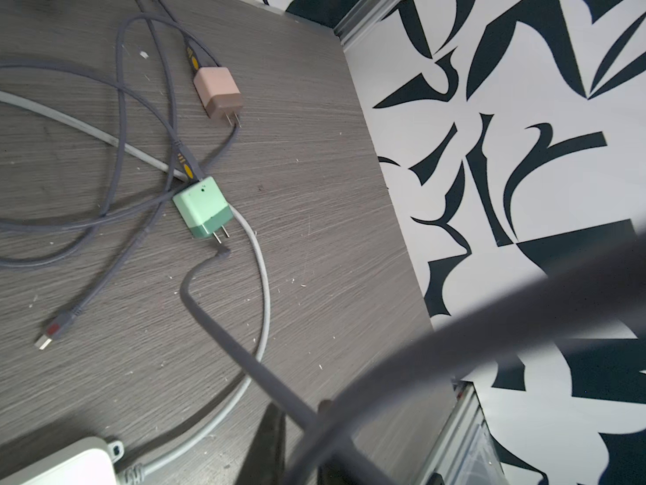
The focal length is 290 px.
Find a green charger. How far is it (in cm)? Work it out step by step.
Pixel: (202, 205)
Edge pixels: (184, 220), (224, 197)
Size in pixels = sqrt((224 - 184)^2 + (220 - 197)^2) = 46 px
Actual size: about 4.4 cm
Depth = focal length * actual size / size in pixels = 290 * 4.4 / 46 = 27.7 cm
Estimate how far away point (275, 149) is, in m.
0.405
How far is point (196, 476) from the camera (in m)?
0.258
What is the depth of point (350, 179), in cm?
50.8
